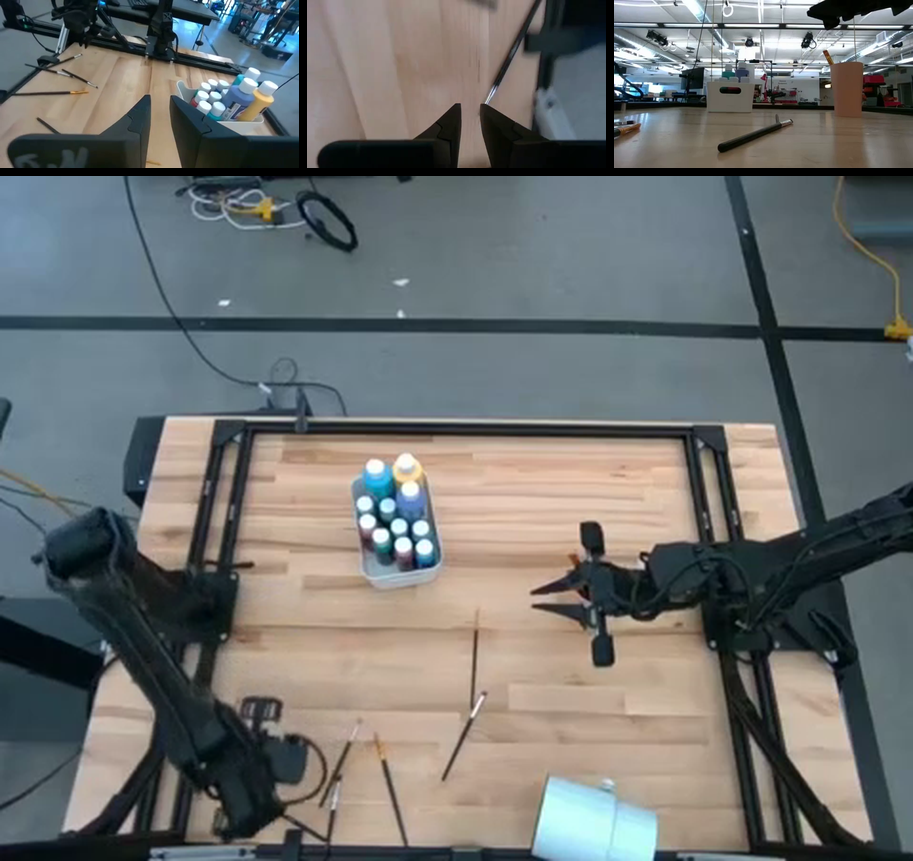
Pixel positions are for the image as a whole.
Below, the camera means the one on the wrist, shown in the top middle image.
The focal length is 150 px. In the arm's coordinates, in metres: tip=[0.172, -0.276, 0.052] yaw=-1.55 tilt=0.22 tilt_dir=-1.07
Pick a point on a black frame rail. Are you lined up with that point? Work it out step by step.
Black frame rail: at (550, 42)
Going straight down, the gripper lands at: (456, 89)
Error right in the image ≈ 0.104 m
Error up in the image ≈ 0.051 m
Image right, in the arm's axes = (cos(yaw), sin(yaw)) = (cos(-1.55), sin(-1.55)) = (0.021, -1.000)
Image up, in the arm's axes = (-sin(yaw), cos(yaw)) = (1.000, 0.021)
Move = error right × image right + error up × image up = 0.104 × (0.021, -1.000) + 0.051 × (1.000, 0.021) = (0.053, -0.103) m
Target = tip + move = (0.172, -0.276) + (0.053, -0.103) = (0.225, -0.379) m
Length of the move = √(0.053² + (-0.103)²) = 0.116 m
Lined up (within 0.02 m)? 0.116 ≥ 0.02, so no
